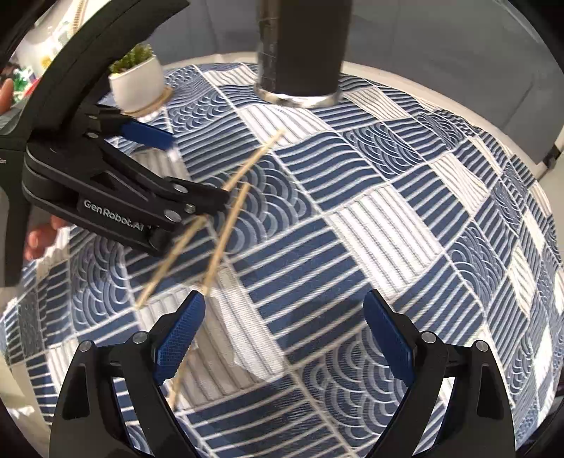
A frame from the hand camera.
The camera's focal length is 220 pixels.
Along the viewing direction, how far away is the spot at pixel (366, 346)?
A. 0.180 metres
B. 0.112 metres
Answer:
B
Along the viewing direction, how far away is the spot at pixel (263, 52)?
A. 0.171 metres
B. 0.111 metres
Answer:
A
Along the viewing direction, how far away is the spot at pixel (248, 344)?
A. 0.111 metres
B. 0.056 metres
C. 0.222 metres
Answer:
A
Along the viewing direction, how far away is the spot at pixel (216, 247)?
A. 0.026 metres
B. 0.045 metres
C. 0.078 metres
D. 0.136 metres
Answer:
D
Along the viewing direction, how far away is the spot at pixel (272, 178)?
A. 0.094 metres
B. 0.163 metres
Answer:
B
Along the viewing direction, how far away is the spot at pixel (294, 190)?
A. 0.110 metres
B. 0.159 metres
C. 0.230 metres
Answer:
B
